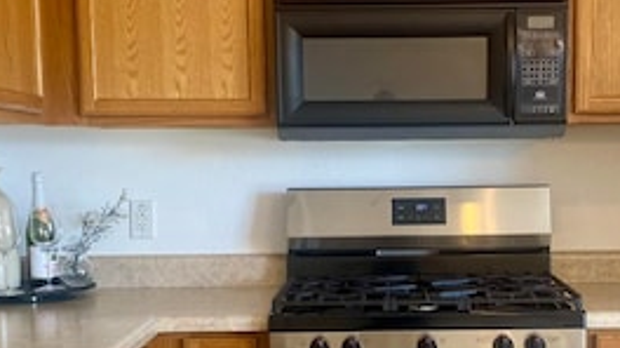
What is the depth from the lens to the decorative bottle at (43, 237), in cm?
266.8
